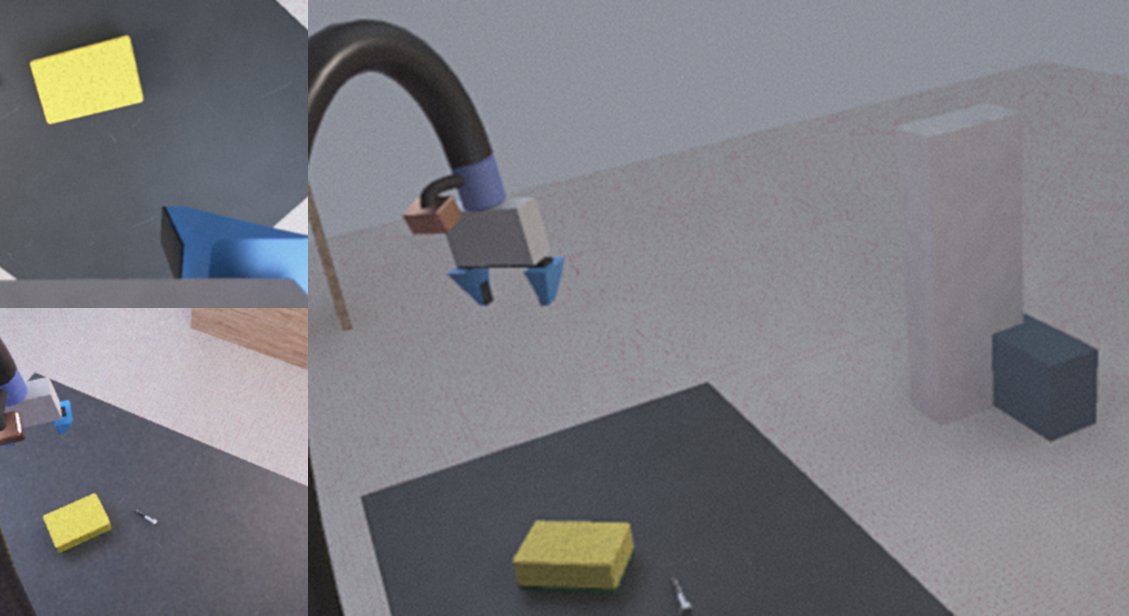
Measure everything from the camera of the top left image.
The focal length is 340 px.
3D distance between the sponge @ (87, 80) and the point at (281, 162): 10.5 inches
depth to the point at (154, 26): 15.8 inches
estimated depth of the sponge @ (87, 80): 14.7 inches
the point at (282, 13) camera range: 16.3 inches
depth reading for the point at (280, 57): 16.9 inches
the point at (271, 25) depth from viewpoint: 16.4 inches
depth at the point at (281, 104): 17.6 inches
